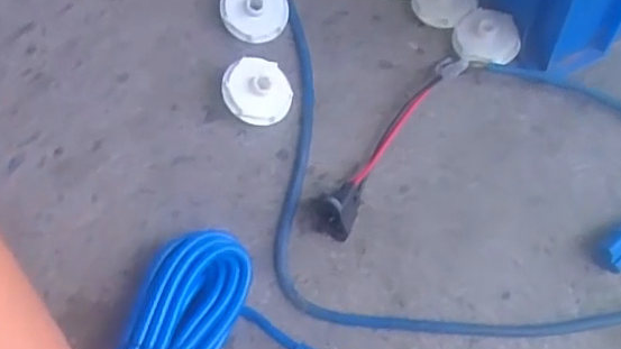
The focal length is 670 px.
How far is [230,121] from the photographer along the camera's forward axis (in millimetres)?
544

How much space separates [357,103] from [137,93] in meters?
0.180

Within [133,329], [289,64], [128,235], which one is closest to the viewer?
[133,329]

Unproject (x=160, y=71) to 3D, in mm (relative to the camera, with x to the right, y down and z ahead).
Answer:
(-123, -85, 574)

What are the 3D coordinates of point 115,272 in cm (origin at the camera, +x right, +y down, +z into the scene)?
(-14.0, 7.1, 49.9)

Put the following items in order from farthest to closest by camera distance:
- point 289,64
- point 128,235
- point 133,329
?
point 289,64, point 128,235, point 133,329

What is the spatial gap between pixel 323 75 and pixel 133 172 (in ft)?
0.561

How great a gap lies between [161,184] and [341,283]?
0.531 ft

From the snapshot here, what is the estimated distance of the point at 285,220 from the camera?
0.490m

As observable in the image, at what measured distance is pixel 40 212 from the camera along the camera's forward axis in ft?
1.759

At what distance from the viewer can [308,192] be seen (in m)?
0.517

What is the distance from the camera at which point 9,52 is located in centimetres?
58.7

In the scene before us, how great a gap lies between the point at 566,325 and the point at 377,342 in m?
0.133

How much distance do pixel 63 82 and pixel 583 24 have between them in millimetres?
419

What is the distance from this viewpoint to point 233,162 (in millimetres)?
535

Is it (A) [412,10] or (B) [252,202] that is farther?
(A) [412,10]

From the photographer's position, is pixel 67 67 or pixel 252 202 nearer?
pixel 252 202

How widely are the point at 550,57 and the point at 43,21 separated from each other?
0.431m

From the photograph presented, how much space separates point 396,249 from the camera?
48.3cm

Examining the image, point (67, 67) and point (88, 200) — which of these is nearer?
point (88, 200)

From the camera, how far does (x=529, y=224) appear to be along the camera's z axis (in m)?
0.488

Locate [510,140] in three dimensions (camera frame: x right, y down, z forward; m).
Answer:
(0.158, -0.027, 0.519)

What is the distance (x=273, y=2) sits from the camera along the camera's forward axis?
1.895ft
